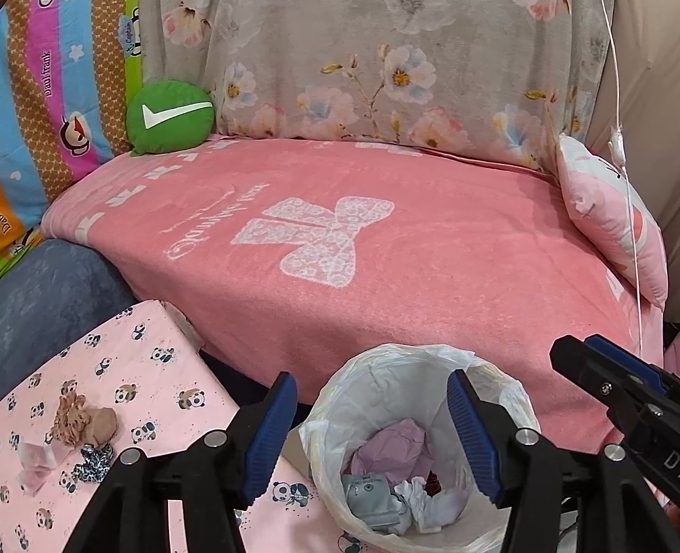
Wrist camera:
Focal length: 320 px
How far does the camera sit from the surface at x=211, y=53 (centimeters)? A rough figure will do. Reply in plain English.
I'd estimate 84 centimetres.
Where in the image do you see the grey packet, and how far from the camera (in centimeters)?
x=372, y=498, 36 centimetres
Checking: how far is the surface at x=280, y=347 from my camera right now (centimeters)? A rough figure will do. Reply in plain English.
Close to 44 centimetres.
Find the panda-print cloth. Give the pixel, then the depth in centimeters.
x=162, y=370, 34 centimetres
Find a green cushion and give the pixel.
x=170, y=116
